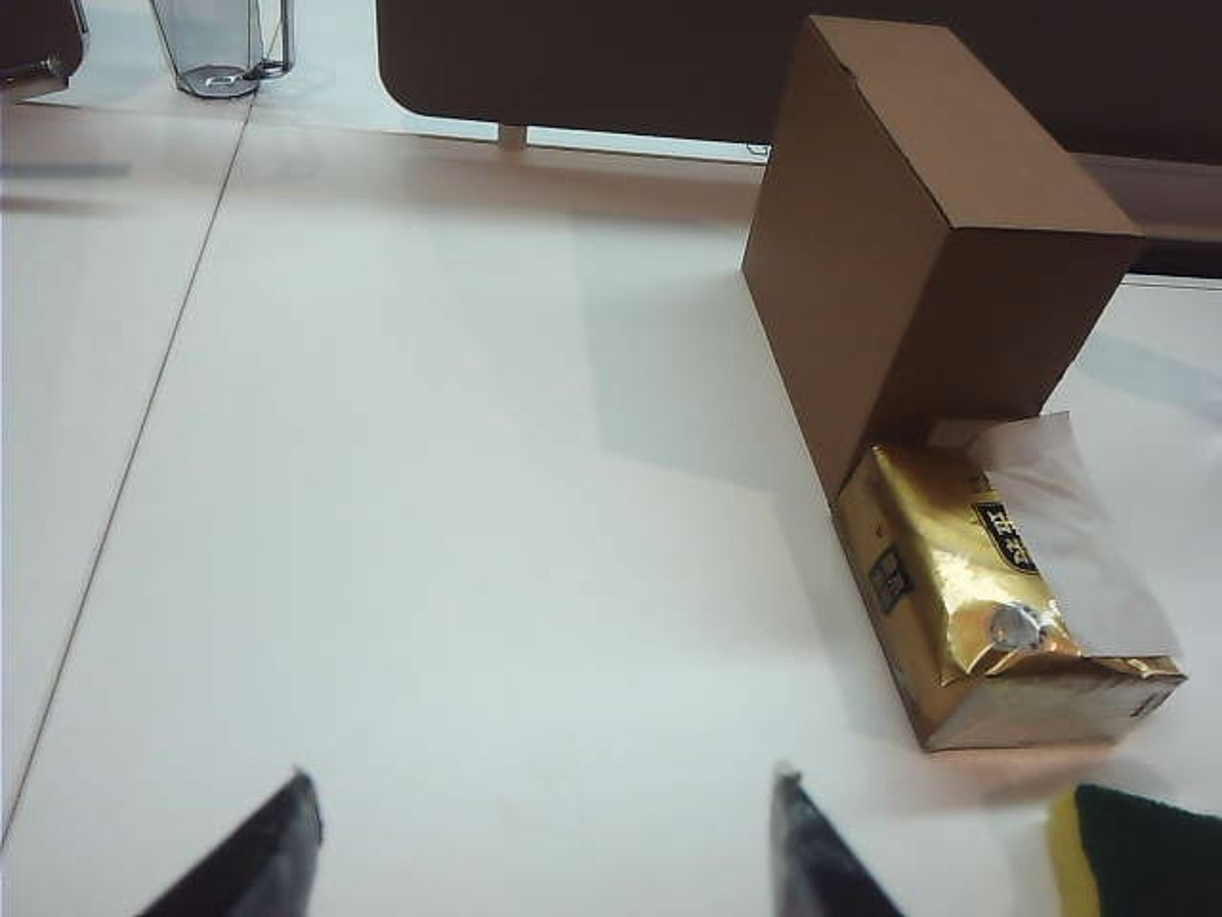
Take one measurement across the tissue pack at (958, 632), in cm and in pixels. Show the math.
True size ≈ 8.3 cm
Edge pixels: (900, 691), (1034, 556)
Size in the image = √((1034 - 900)² + (691 - 556)²) = 190 px
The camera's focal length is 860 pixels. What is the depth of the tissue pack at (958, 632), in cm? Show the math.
Distance = focal length × true size / size in the image = 860 × 8.3 / 190 = 37.6 cm
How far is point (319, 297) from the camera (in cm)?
54.2
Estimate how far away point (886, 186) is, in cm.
41.2
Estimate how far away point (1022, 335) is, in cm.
39.7
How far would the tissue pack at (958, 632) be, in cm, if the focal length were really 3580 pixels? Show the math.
Distance = focal length × true size / size in the image = 3580 × 8.3 / 190 = 156.4 cm
